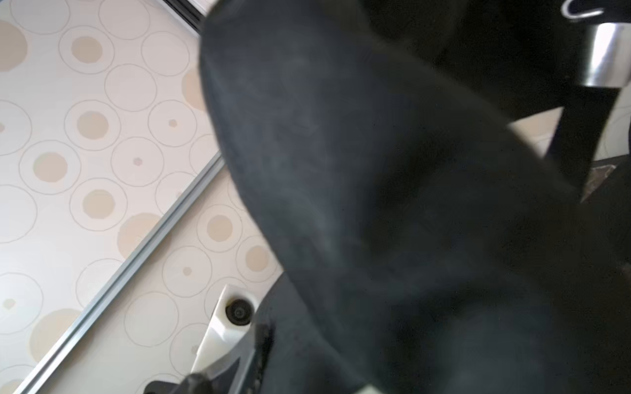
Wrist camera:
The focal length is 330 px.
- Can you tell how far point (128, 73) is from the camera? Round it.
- 73 cm
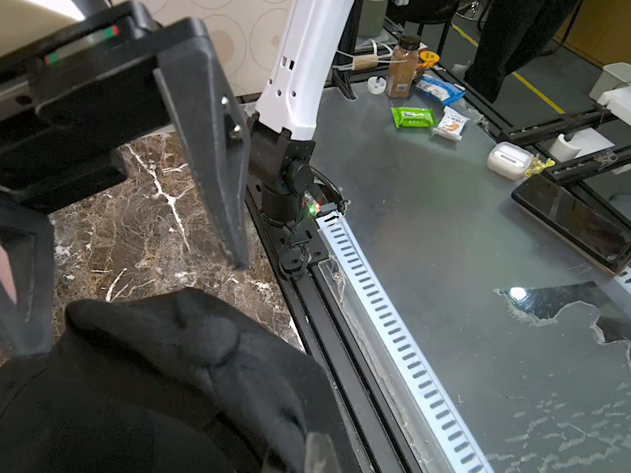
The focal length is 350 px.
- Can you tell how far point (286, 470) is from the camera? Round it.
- 8 cm
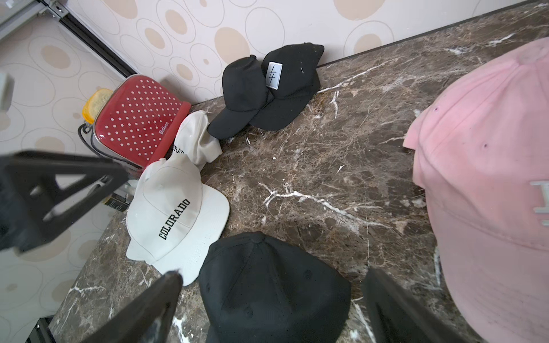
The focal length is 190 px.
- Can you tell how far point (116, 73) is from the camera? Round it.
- 69 cm
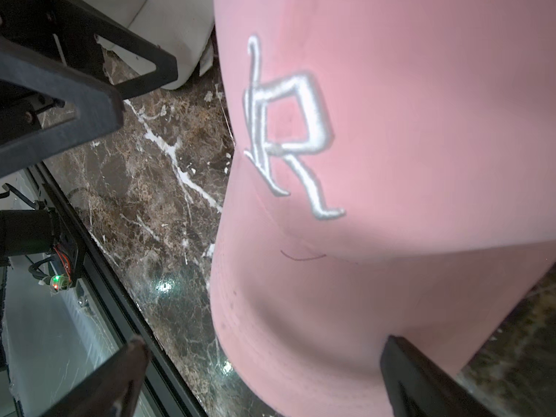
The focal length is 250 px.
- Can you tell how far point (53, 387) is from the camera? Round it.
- 40 cm
